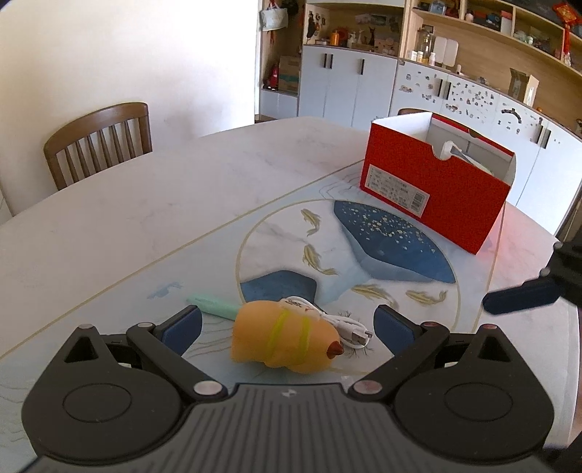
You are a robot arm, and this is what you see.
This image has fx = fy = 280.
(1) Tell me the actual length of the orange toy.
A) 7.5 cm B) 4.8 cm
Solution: A) 7.5 cm
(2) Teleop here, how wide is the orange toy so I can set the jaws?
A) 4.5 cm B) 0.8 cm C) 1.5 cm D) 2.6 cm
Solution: A) 4.5 cm
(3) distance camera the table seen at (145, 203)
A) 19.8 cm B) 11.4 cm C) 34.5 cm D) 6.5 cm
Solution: C) 34.5 cm
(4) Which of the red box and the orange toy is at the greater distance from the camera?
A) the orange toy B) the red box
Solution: B) the red box
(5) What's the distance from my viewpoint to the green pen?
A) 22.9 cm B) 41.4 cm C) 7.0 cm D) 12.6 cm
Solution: A) 22.9 cm
